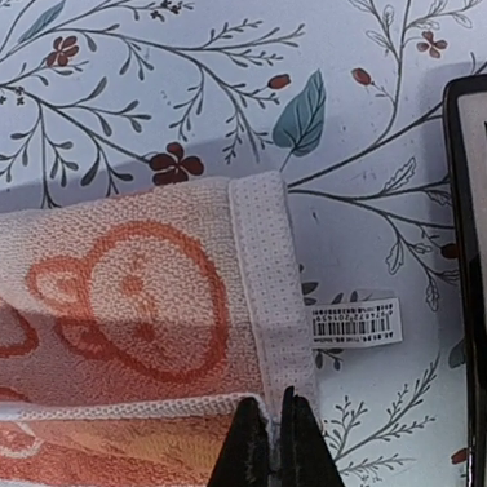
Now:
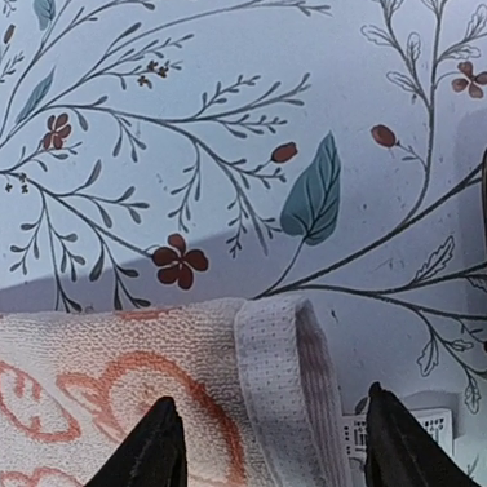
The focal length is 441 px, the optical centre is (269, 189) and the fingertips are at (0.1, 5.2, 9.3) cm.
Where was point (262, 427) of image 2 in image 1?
[251, 279]
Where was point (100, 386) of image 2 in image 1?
[82, 266]
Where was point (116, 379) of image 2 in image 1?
[103, 254]
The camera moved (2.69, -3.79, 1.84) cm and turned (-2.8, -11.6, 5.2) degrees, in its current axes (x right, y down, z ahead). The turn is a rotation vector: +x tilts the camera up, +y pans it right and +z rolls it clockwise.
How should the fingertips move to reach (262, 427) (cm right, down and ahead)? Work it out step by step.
In image 1: (251, 279)
Lens distortion: too large to triangulate
Depth ~ 9.7 cm
Right of the camera ~ -0.2 cm
Down from the camera ~ 5.8 cm
Offset = (right, down, depth) - fingertips = (-0.2, 5.8, 9.7) - (0.1, 5.2, 9.3) = (-0.3, 0.6, 0.4) cm
Would the fingertips close on that exact spot? yes
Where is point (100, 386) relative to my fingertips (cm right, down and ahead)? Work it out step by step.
In image 1: (82, 266)
Lens distortion: too large to triangulate
Depth ~ 11.8 cm
Right of the camera ~ -5.1 cm
Down from the camera ~ 6.0 cm
Offset = (right, down, depth) - fingertips = (-5.1, 6.0, 11.8) - (0.1, 5.2, 9.3) = (-5.2, 0.8, 2.5) cm
Would the fingertips close on that exact spot? no
